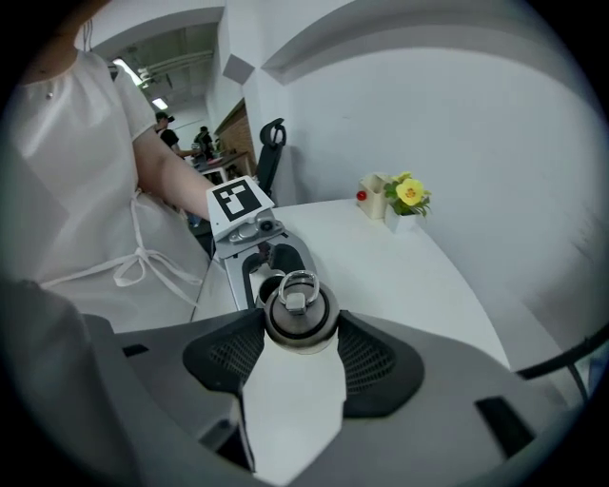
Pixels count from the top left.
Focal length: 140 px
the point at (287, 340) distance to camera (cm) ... 8
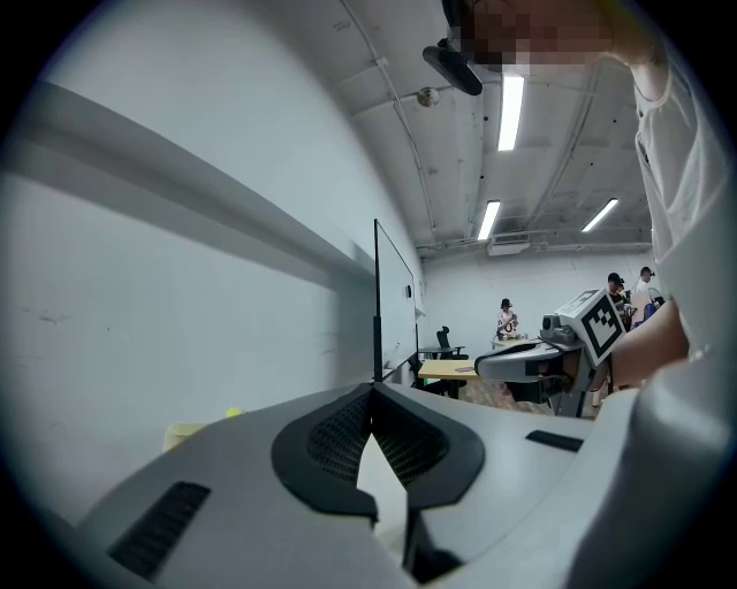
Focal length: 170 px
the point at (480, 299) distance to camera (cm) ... 455
